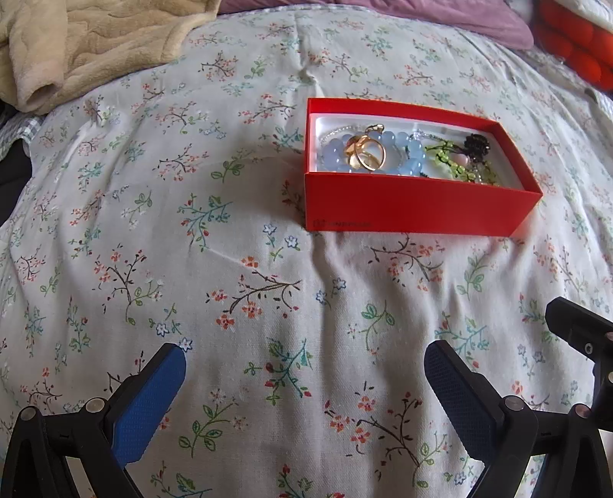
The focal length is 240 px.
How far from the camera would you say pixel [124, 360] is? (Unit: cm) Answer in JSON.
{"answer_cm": 15}
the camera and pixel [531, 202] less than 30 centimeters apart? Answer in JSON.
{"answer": true}
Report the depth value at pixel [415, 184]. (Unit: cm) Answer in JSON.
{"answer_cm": 16}
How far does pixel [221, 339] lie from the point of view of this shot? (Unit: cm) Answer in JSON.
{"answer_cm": 16}
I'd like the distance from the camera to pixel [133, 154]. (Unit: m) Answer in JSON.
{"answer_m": 0.26}
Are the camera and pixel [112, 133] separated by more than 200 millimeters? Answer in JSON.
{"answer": true}
